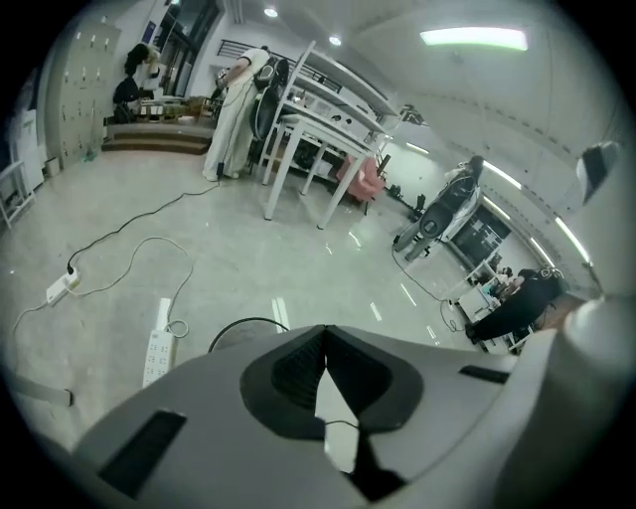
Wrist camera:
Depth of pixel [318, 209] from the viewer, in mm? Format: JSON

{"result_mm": 1740}

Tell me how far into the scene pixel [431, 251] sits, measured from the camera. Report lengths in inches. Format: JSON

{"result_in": 126.8}

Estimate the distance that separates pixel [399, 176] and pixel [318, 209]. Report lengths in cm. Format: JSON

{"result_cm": 585.7}

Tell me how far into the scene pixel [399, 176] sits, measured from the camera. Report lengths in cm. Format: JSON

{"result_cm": 561.8}

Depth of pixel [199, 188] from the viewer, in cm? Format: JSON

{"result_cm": 102.2}

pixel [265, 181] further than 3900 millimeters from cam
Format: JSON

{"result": false}

